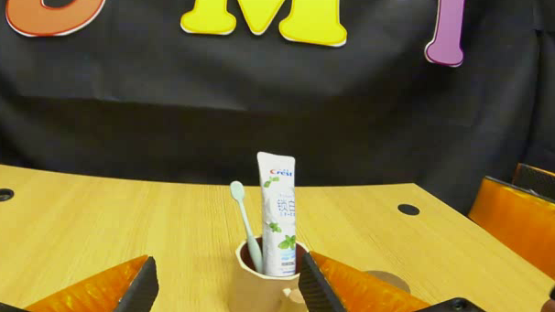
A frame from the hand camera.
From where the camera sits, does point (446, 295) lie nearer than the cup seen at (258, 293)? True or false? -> False
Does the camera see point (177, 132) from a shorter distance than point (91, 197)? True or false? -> False
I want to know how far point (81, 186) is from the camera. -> 18.2 inches
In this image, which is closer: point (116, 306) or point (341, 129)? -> Point (116, 306)
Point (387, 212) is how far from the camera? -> 21.9 inches
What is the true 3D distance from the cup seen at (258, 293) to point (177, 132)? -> 16.4 inches
